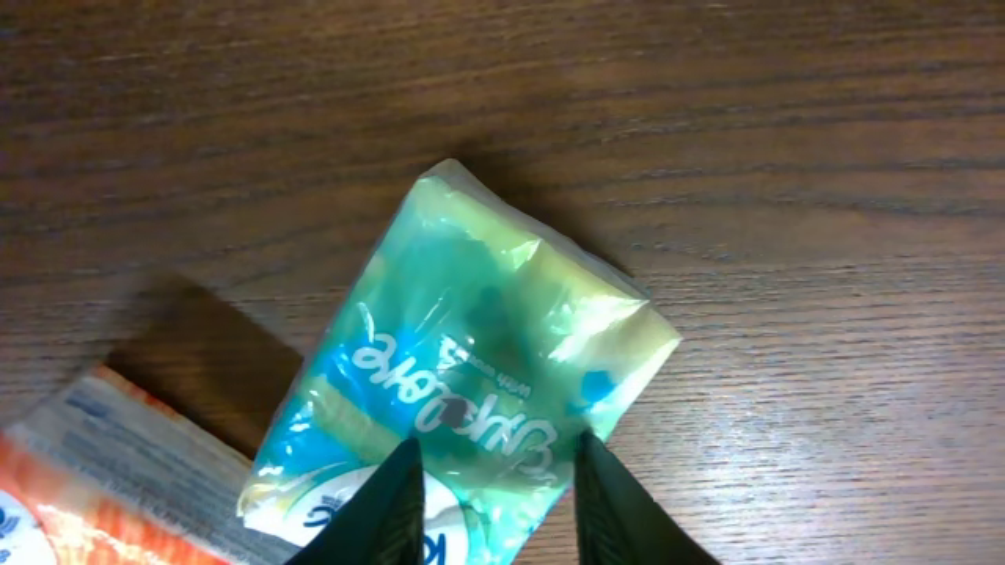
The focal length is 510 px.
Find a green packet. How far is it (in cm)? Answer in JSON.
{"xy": [470, 346], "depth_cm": 8.2}
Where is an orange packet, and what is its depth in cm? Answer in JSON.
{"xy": [120, 470], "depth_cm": 9.1}
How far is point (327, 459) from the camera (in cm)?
8.7
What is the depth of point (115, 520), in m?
0.088
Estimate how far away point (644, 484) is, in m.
0.125
